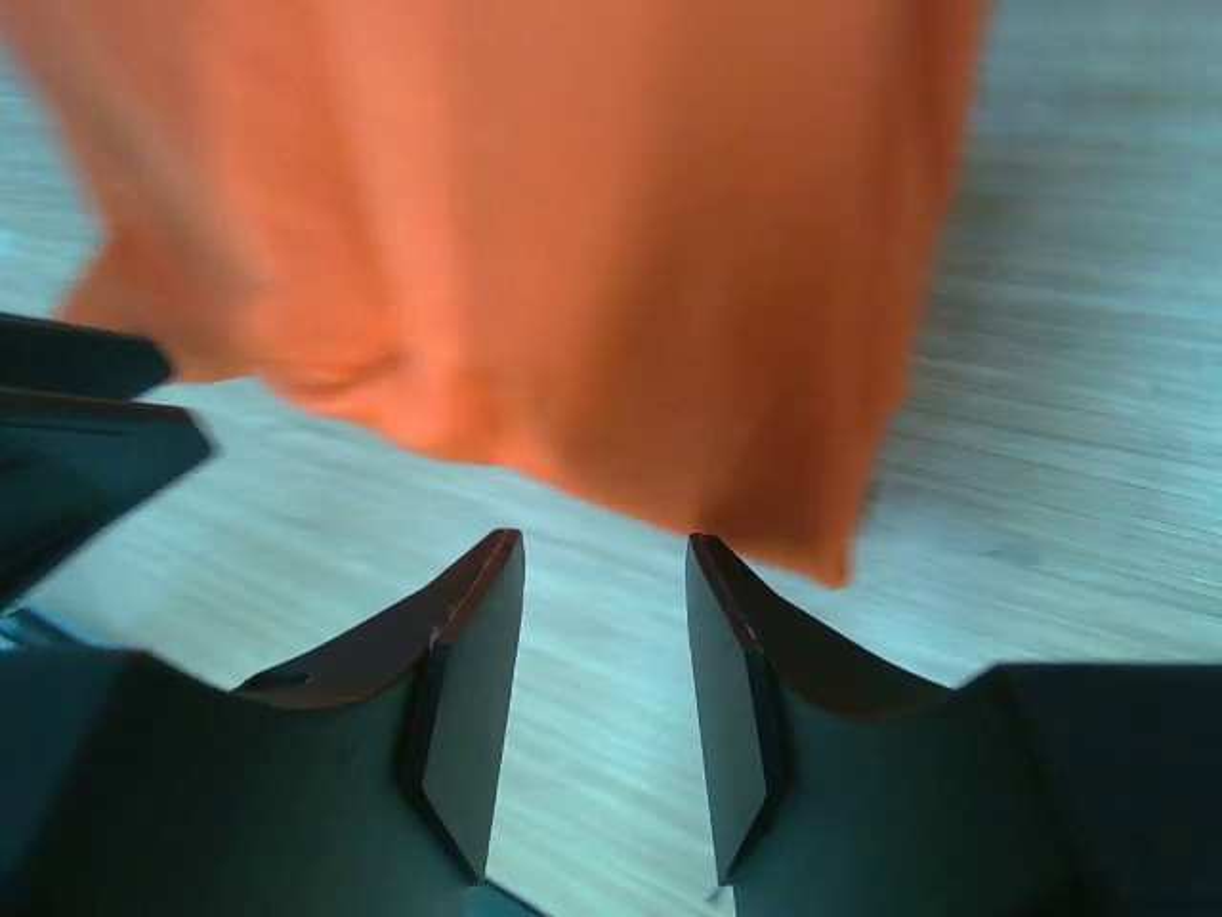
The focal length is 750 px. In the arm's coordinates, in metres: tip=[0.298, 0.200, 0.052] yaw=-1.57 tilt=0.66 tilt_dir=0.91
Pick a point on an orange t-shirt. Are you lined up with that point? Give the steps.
Orange t-shirt: at (596, 247)
Going straight down, the gripper lands at: (656, 496)
Gap right in the picture ≈ -0.016 m
Gap up in the picture ≈ 0.053 m
Picture right, in the arm's axes = (cos(yaw), sin(yaw)) = (cos(-1.57), sin(-1.57)) = (0.001, -1.000)
Picture up, in the arm's axes = (-sin(yaw), cos(yaw)) = (1.000, 0.001)
Move = gap right × picture right + gap up × picture up = -0.016 × (0.001, -1.000) + 0.053 × (1.000, 0.001) = (0.053, 0.016) m
New position = tip + move = (0.298, 0.200) + (0.053, 0.016) = (0.351, 0.216) m
Length of the move = √(0.053² + 0.016²) = 0.055 m
Lined up (within 0.02 m)? 0.055 ≥ 0.02, so no
